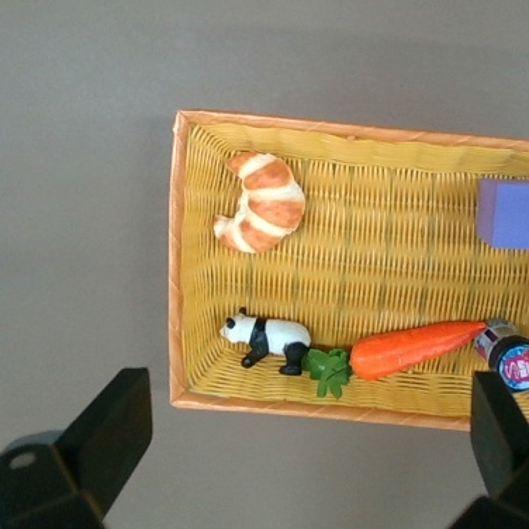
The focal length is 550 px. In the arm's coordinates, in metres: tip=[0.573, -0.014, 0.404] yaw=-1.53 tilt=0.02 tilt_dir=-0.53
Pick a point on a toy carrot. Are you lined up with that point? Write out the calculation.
Toy carrot: pixel (386, 353)
Going straight down, the gripper lands at: (330, 231)
Error right in the picture ≈ 0.054 m
Error up in the picture ≈ -0.122 m
Picture right, in the arm's axes = (cos(yaw), sin(yaw)) = (cos(-1.53), sin(-1.53)) = (0.041, -0.999)
Picture up, in the arm's axes = (-sin(yaw), cos(yaw)) = (0.999, 0.041)
Move = error right × picture right + error up × picture up = 0.054 × (0.041, -0.999) + (-0.122) × (0.999, 0.041) = (-0.120, -0.059) m
Goal = tip + move = (0.573, -0.014) + (-0.120, -0.059) = (0.453, -0.073) m
Distance to move = √((-0.120)² + (-0.059)²) = 0.134 m
Lined up (within 0.02 m)? 0.134 ≥ 0.02, so no
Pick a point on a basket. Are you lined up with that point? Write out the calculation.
Basket: pixel (386, 253)
Going straight down, the gripper lands at: (330, 231)
Error right in the picture ≈ 0.057 m
Error up in the picture ≈ -0.025 m
Picture right, in the arm's axes = (cos(yaw), sin(yaw)) = (cos(-1.53), sin(-1.53)) = (0.041, -0.999)
Picture up, in the arm's axes = (-sin(yaw), cos(yaw)) = (0.999, 0.041)
Move = error right × picture right + error up × picture up = 0.057 × (0.041, -0.999) + (-0.025) × (0.999, 0.041) = (-0.023, -0.058) m
Goal = tip + move = (0.573, -0.014) + (-0.023, -0.058) = (0.550, -0.072) m
Distance to move = √((-0.023)² + (-0.058)²) = 0.062 m
Lined up (within 0.02 m)? 0.062 ≥ 0.02, so no
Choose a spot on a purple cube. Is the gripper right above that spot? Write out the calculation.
Purple cube: pixel (517, 208)
Going straight down, the gripper lands at: (330, 231)
Error right in the picture ≈ 0.173 m
Error up in the picture ≈ 0.025 m
Picture right, in the arm's axes = (cos(yaw), sin(yaw)) = (cos(-1.53), sin(-1.53)) = (0.041, -0.999)
Picture up, in the arm's axes = (-sin(yaw), cos(yaw)) = (0.999, 0.041)
Move = error right × picture right + error up × picture up = 0.173 × (0.041, -0.999) + 0.025 × (0.999, 0.041) = (0.032, -0.172) m
Goal = tip + move = (0.573, -0.014) + (0.032, -0.172) = (0.605, -0.186) m
Distance to move = √(0.032² + (-0.172)²) = 0.175 m
Lined up (within 0.02 m)? 0.175 ≥ 0.02, so no
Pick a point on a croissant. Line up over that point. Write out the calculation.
Croissant: pixel (273, 201)
Going straight down, the gripper lands at: (330, 231)
Error right in the picture ≈ -0.052 m
Error up in the picture ≈ 0.035 m
Picture right, in the arm's axes = (cos(yaw), sin(yaw)) = (cos(-1.53), sin(-1.53)) = (0.041, -0.999)
Picture up, in the arm's axes = (-sin(yaw), cos(yaw)) = (0.999, 0.041)
Move = error right × picture right + error up × picture up = -0.052 × (0.041, -0.999) + 0.035 × (0.999, 0.041) = (0.033, 0.053) m
Goal = tip + move = (0.573, -0.014) + (0.033, 0.053) = (0.606, 0.039) m
Distance to move = √(0.033² + 0.053²) = 0.062 m
Already lined up (within 0.02 m)? 0.062 ≥ 0.02, so no
